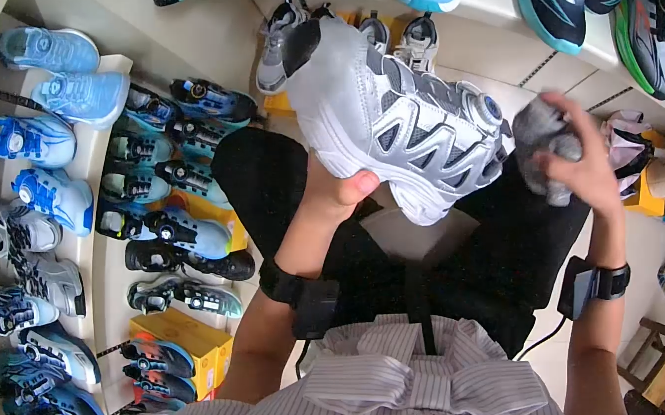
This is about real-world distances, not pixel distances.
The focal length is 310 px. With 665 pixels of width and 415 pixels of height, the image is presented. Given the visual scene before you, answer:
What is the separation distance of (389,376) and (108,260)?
862mm

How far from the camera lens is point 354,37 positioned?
0.493 feet

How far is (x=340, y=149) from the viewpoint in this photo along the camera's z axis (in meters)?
0.186

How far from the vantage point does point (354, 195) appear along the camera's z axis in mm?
204

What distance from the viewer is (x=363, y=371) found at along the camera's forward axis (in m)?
0.205

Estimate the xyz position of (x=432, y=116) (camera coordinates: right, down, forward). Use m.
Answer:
(0.066, -0.059, 0.188)

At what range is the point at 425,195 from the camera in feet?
0.888

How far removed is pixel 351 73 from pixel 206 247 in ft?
2.144

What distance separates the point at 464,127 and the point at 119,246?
0.923 metres

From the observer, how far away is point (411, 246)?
0.509 m

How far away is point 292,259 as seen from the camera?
288 millimetres

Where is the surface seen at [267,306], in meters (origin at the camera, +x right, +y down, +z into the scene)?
(-0.067, 0.103, 0.300)

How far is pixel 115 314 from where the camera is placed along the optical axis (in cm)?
74.0

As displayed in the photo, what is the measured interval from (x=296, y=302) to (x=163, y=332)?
824 mm

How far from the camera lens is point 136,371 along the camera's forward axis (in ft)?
2.217

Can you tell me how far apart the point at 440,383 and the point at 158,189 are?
0.779 metres

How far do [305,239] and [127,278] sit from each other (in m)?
0.819

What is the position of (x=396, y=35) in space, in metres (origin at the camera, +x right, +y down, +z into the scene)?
(0.162, -0.437, 0.676)
